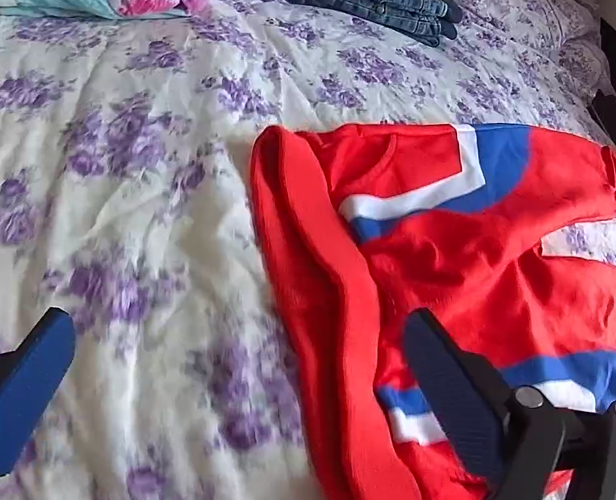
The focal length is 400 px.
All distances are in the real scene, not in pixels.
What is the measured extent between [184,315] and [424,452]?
135 millimetres

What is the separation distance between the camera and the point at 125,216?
0.19 metres

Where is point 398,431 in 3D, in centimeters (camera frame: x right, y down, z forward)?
(4.6, 8.7, 17.8)

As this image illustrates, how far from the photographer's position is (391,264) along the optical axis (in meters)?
0.22

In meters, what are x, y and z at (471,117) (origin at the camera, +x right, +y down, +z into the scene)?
(0.180, -0.134, 0.392)

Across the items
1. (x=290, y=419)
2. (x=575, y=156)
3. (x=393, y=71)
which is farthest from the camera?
(x=575, y=156)

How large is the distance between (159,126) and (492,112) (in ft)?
1.23

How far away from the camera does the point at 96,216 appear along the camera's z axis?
0.596 ft

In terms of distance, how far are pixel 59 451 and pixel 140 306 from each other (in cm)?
7.6

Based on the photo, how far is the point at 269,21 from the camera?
35.7cm

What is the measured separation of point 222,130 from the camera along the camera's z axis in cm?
23.2

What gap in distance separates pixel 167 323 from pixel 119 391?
0.124ft

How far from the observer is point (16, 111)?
7.62 inches

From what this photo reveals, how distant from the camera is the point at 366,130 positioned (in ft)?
0.98

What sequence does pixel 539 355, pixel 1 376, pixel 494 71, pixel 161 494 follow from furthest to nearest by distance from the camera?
pixel 494 71 → pixel 539 355 → pixel 161 494 → pixel 1 376

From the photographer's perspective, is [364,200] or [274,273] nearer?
[274,273]

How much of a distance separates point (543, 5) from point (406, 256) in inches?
32.55

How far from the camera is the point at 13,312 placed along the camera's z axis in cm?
14.3

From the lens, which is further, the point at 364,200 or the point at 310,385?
the point at 364,200

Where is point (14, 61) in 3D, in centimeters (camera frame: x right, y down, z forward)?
(-21.1, -13.5, 21.2)

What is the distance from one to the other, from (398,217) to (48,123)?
0.23 metres

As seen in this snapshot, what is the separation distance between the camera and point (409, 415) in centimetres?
18.7

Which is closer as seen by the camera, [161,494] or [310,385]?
[161,494]
